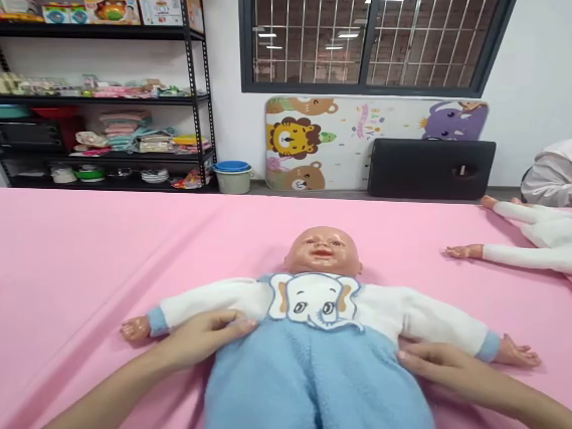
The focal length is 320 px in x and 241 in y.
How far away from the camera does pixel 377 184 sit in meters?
2.473

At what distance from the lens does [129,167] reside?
7.851 feet

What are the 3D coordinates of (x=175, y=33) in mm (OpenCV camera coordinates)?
(-606, -1320, 1627)

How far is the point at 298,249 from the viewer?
1.516 feet

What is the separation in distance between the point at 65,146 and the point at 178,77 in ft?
3.470

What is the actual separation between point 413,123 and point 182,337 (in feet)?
8.007

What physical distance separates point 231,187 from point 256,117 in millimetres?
690

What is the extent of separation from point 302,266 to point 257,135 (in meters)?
1.971

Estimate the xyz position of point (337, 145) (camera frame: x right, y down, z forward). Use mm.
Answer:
(380, -681, 2297)

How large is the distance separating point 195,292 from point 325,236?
8.07 inches

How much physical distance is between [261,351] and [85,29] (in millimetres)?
2562

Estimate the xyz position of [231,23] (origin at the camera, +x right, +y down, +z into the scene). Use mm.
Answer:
(-338, -1565, 1819)

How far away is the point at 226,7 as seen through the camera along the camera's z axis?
5.752 ft

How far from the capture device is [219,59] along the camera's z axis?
6.438 ft

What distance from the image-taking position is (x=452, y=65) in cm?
227.5

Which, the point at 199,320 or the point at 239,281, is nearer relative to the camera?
the point at 199,320

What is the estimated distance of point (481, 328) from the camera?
0.402 metres

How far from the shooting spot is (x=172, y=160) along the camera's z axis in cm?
231.1

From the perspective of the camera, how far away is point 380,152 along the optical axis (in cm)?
236.7
